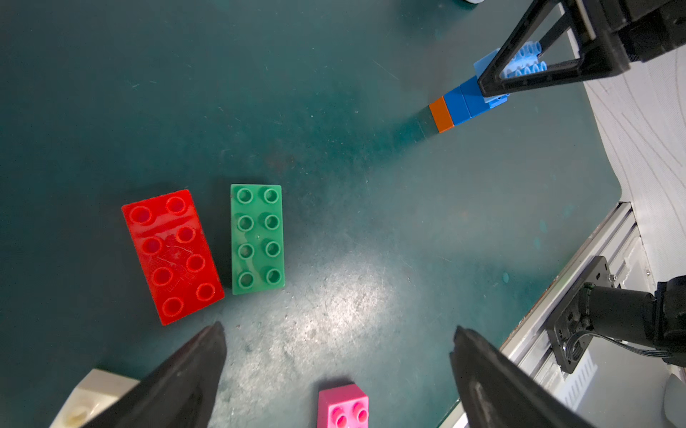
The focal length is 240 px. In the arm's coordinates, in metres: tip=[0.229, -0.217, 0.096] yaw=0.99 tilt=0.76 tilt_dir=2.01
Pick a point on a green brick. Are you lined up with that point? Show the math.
Green brick: at (257, 239)
Spot straight below the gripper: (286, 302)
Error right in the image ~ -0.025 m
Error up in the image ~ 0.041 m
Image right, in the arm's axes = (cos(yaw), sin(yaw)) = (cos(0.99), sin(0.99)) = (0.549, 0.836)
Image up, in the arm's axes = (-sin(yaw), cos(yaw)) = (-0.836, 0.549)
Move = error right * image right + error up * image up = -0.025 * (0.549, 0.836) + 0.041 * (-0.836, 0.549) = (-0.048, 0.002) m
Goal = tip + move = (0.229, -0.217) + (-0.048, 0.002) = (0.181, -0.215) m
Distance to move = sqrt((-0.048)**2 + 0.002**2) = 0.048 m
Lined up (within 0.02 m)? 0.048 >= 0.02, so no
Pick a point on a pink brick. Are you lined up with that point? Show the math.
Pink brick: at (343, 405)
Spot straight below the gripper: (286, 302)
Error right in the image ~ 0.035 m
Error up in the image ~ -0.062 m
Image right, in the arm's axes = (cos(yaw), sin(yaw)) = (cos(0.99), sin(0.99)) = (0.549, 0.836)
Image up, in the arm's axes = (-sin(yaw), cos(yaw)) = (-0.836, 0.549)
Move = error right * image right + error up * image up = 0.035 * (0.549, 0.836) + (-0.062) * (-0.836, 0.549) = (0.071, -0.005) m
Goal = tip + move = (0.229, -0.217) + (0.071, -0.005) = (0.300, -0.222) m
Distance to move = sqrt(0.071**2 + (-0.005)**2) = 0.071 m
Lined up (within 0.02 m)? 0.071 >= 0.02, so no
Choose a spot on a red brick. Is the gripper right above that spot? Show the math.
Red brick: at (172, 255)
Spot straight below the gripper: (286, 302)
Error right in the image ~ -0.069 m
Error up in the image ~ 0.032 m
Image right, in the arm's axes = (cos(yaw), sin(yaw)) = (cos(0.99), sin(0.99)) = (0.549, 0.836)
Image up, in the arm's axes = (-sin(yaw), cos(yaw)) = (-0.836, 0.549)
Move = error right * image right + error up * image up = -0.069 * (0.549, 0.836) + 0.032 * (-0.836, 0.549) = (-0.065, -0.040) m
Goal = tip + move = (0.229, -0.217) + (-0.065, -0.040) = (0.164, -0.257) m
Distance to move = sqrt((-0.065)**2 + (-0.040)**2) = 0.076 m
Lined up (within 0.02 m)? 0.076 >= 0.02, so no
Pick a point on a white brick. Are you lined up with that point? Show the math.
White brick: at (94, 398)
Spot straight below the gripper: (286, 302)
Error right in the image ~ -0.094 m
Error up in the image ~ -0.030 m
Image right, in the arm's axes = (cos(yaw), sin(yaw)) = (cos(0.99), sin(0.99)) = (0.549, 0.836)
Image up, in the arm's axes = (-sin(yaw), cos(yaw)) = (-0.836, 0.549)
Move = error right * image right + error up * image up = -0.094 * (0.549, 0.836) + (-0.030) * (-0.836, 0.549) = (-0.027, -0.095) m
Goal = tip + move = (0.229, -0.217) + (-0.027, -0.095) = (0.202, -0.312) m
Distance to move = sqrt((-0.027)**2 + (-0.095)**2) = 0.099 m
Lined up (within 0.02 m)? 0.099 >= 0.02, so no
